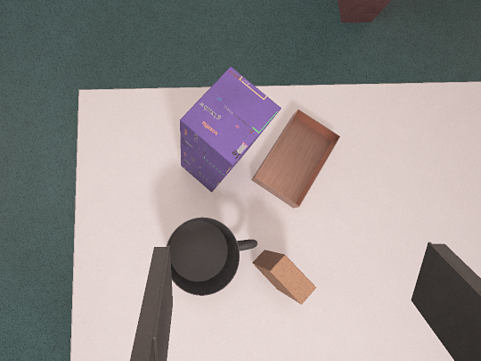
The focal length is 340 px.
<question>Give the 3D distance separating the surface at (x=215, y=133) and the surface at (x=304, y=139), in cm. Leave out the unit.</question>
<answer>31.2</answer>
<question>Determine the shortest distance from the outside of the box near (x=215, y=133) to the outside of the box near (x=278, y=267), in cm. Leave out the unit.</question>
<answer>12.6</answer>
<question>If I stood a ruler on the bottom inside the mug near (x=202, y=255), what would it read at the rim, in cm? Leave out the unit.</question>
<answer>11.1</answer>
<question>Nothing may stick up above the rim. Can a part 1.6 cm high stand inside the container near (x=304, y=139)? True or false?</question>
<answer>true</answer>
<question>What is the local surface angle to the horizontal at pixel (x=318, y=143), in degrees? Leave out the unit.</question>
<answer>0</answer>
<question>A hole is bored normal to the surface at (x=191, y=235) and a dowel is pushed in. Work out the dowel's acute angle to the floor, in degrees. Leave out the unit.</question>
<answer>90</answer>
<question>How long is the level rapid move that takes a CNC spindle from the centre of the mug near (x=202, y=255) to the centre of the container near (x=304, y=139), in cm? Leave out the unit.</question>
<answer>22.2</answer>
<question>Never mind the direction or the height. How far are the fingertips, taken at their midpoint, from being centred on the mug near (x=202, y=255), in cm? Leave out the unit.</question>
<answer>2.0</answer>
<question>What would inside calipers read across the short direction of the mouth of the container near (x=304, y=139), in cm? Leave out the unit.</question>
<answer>8.2</answer>
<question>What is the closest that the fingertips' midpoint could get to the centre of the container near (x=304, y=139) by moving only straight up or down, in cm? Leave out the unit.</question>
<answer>20.4</answer>
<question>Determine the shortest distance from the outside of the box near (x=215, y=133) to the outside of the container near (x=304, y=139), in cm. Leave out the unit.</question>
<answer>3.4</answer>
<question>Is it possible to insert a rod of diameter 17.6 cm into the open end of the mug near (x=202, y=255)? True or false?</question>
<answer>false</answer>
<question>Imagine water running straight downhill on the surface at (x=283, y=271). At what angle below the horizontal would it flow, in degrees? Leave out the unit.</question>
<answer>0</answer>
